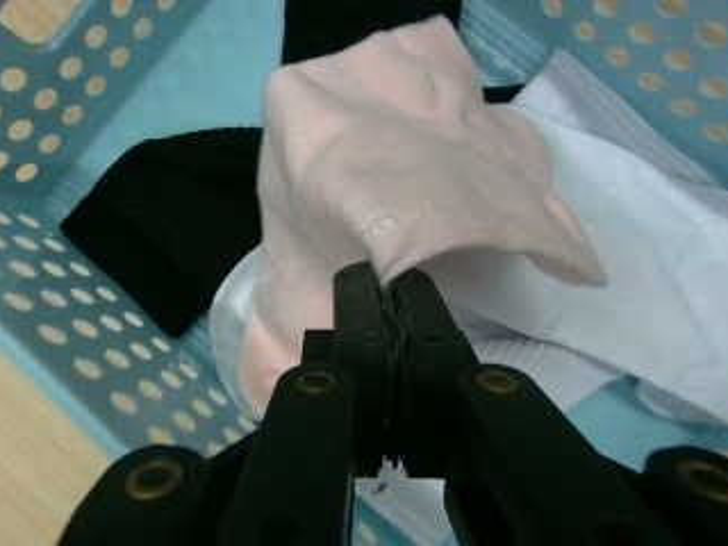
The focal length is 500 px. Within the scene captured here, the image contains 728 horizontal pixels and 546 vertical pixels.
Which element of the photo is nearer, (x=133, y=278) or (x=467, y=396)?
(x=467, y=396)

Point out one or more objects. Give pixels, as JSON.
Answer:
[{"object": "pink sock", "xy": [387, 171]}]

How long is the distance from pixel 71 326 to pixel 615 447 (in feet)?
0.676

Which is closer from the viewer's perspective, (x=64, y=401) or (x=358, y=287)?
(x=358, y=287)

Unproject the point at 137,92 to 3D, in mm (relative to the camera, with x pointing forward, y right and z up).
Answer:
(209, -99, 79)

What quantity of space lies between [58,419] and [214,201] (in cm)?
12.1

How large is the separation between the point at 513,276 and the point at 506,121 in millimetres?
54

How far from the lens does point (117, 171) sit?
0.656 feet

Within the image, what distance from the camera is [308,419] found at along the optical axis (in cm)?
6.3

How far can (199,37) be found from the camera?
0.210 m

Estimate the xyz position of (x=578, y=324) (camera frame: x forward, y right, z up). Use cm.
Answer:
(17.9, 7.6, -1.8)

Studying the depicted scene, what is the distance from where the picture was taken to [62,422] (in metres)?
0.209

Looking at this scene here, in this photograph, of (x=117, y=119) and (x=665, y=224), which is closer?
(x=665, y=224)

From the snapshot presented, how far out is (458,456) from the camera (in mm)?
75

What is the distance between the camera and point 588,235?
17.5 cm

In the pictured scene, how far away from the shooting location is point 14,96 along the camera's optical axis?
6.47 inches

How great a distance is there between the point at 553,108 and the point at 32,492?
10.68 inches

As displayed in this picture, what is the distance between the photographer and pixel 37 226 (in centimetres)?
19.0
